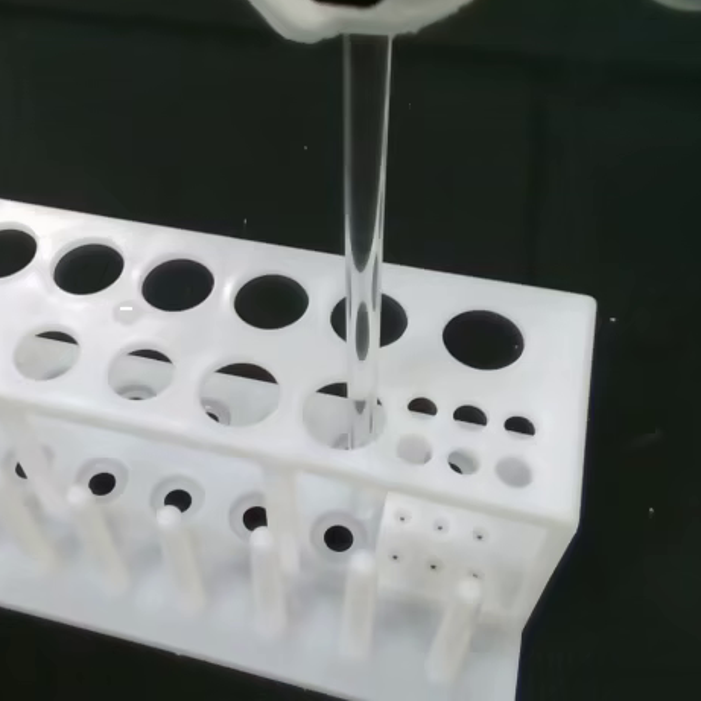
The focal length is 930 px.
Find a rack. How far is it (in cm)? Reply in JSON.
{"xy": [199, 429], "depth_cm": 24.1}
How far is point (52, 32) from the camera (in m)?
0.492
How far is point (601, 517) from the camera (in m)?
0.318
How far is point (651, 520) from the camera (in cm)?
31.6
